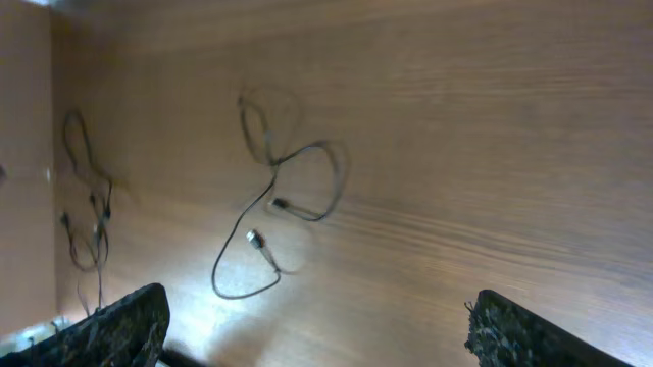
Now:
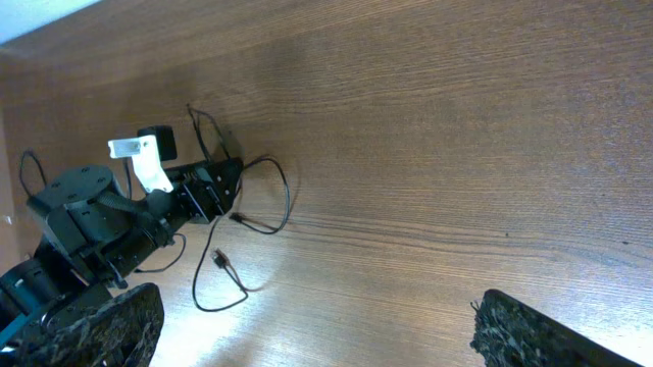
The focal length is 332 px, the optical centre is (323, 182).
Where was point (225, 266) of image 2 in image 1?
[262, 247]
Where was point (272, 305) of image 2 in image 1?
[306, 291]
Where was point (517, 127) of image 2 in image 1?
[604, 141]
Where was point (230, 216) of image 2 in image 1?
[273, 201]
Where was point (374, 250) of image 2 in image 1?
[424, 249]
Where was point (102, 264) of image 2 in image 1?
moved
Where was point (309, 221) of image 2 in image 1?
[358, 212]
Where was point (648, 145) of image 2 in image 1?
out of view
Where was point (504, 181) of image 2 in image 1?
[580, 196]
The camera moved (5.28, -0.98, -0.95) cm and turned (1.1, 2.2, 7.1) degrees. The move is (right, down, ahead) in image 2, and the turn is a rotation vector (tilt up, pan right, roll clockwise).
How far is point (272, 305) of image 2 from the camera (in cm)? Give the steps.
Same point in image 1: (306, 291)
Lens distortion: small
With the camera's turn undone = (306, 291) rotated by (-1.1, -2.2, -7.1) degrees = (307, 300)
Shift in x = 307 - 272 = 35 px
Pixels from centre = 307 - 323 = -16 px
Depth = (focal length * move right - pixels from centre * move ahead) / shift = (332 * 5.28 - (-16) * (-0.95)) / 35 = (1752.96 - 15.2) / 35 = 1737.76 / 35 = 49.7 cm
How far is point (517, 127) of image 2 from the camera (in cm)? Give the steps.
Same point in image 1: (604, 141)
Lens distortion: small
With the camera's turn undone = (604, 141) rotated by (-1.1, -2.2, -7.1) degrees = (576, 116)
Shift in x = 576 - 517 = 59 px
Pixels from centre = 576 - 323 = 253 px
Depth = (focal length * move right - pixels from centre * move ahead) / shift = (332 * 5.28 - 253 * (-0.95)) / 59 = (1752.96 - (-240.35)) / 59 = 1993.31 / 59 = 33.8 cm
